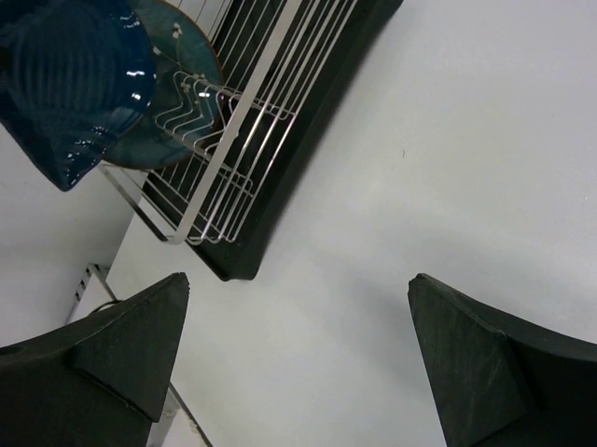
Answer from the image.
- Find the distance between the spot at (x=313, y=401) and the spot at (x=146, y=356).
A. 60.9 cm
B. 32.3 cm
- B
- Is the camera more than 20 cm away from the spot at (x=313, y=401)?
A. No
B. Yes
- B
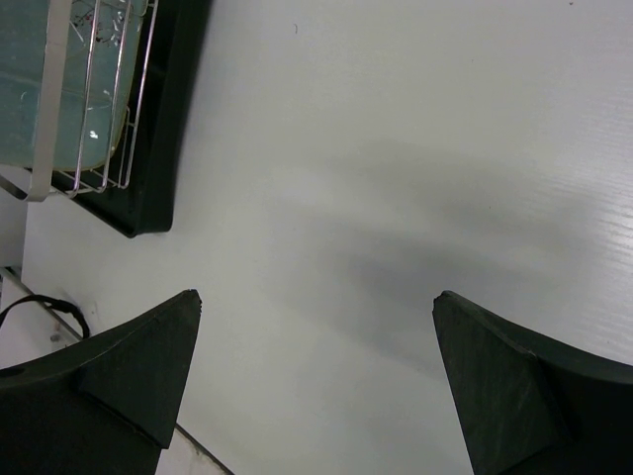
- Find the distance between the spot at (x=480, y=194) and the spot at (x=455, y=36).
A. 19.1 cm
B. 10.8 cm
- B
- Is the camera more than 10 cm away from the spot at (x=480, y=194)?
A. No
B. Yes
- B
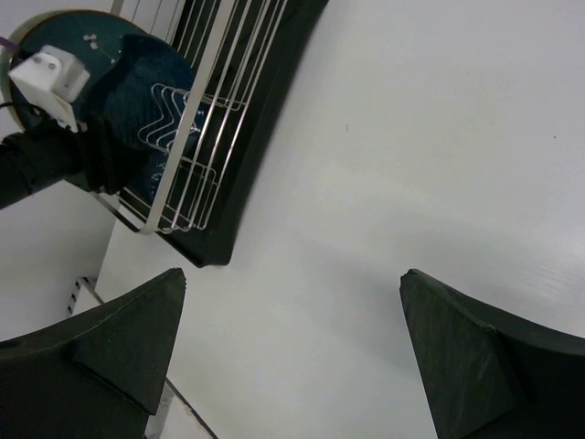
- Find the distance between the spot at (x=188, y=216) and the spot at (x=353, y=294).
A. 13.2 cm
B. 87.5 cm
C. 24.8 cm
D. 46.6 cm
- C
- Is the camera more than 20 cm away from the spot at (x=188, y=216)?
A. No
B. Yes
- B
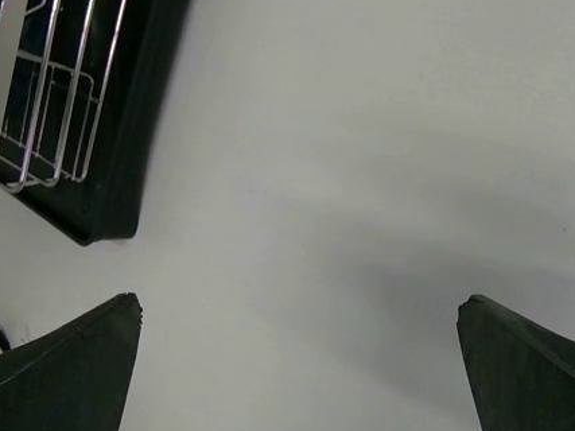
- Find the distance between the spot at (x=513, y=255) and the spot at (x=120, y=356).
A. 21.1 cm
B. 11.4 cm
- A
- Is the camera more than 60 cm away from the spot at (x=513, y=255)?
A. No
B. Yes
- A
